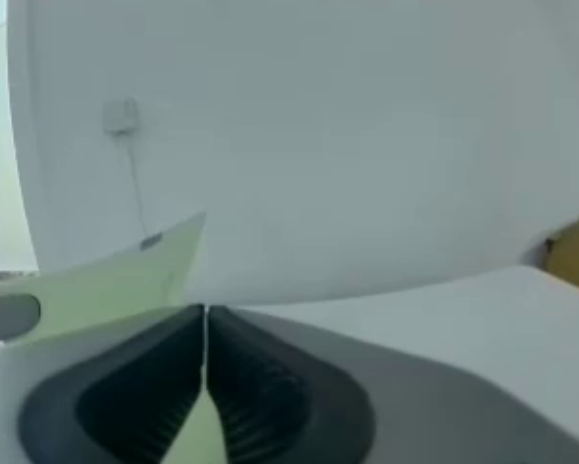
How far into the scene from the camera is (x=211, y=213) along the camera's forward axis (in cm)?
67.6

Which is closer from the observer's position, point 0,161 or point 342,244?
point 342,244

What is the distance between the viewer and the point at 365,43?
595 mm

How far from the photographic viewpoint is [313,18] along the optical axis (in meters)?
0.57

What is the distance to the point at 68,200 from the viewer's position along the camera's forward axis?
0.64m

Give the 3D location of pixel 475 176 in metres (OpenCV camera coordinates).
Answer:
(0.471, -0.114, 0.695)

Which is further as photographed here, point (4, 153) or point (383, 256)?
point (4, 153)

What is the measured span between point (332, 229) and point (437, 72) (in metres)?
0.45

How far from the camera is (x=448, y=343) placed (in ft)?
1.51

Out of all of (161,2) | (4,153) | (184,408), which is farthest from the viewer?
(4,153)

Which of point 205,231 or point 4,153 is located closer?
point 205,231

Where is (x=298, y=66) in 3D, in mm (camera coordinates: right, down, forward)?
(34, -371, 599)

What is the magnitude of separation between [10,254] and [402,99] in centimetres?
168.7

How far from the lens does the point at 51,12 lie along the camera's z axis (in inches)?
19.16

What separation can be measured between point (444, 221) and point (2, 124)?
1.72 metres

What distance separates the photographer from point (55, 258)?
26.25 inches

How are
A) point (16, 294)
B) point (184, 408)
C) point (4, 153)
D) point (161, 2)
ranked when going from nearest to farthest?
point (184, 408)
point (16, 294)
point (161, 2)
point (4, 153)

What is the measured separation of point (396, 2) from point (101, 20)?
0.78 metres

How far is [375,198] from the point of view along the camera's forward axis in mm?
688

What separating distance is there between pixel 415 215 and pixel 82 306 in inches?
27.55

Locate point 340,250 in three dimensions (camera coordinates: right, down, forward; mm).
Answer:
(120, 44, 713)

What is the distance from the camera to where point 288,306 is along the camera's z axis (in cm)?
65.3

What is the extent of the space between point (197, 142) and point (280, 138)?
196 millimetres
